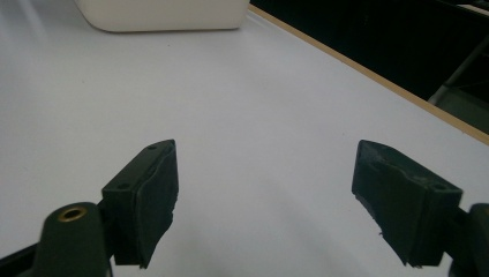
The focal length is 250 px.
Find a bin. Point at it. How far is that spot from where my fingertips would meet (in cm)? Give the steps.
Where the fingertips would meet: at (263, 153), depth ≈ 11.2 cm
Bin: at (162, 14), depth ≈ 33.5 cm
Forward = object depth − fingertip depth = 33.5 − 11.2 = 22.3 cm
Right of the fingertips ≈ -11.9 cm
Down from the fingertips ≈ -17.3 cm
Distance = √(forward² + right² + down²) = √(22.3² + (-11.9)² + (-17.3)²) = 30.6 cm
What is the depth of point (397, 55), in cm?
138.2
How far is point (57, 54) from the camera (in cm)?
25.7
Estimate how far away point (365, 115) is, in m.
0.31
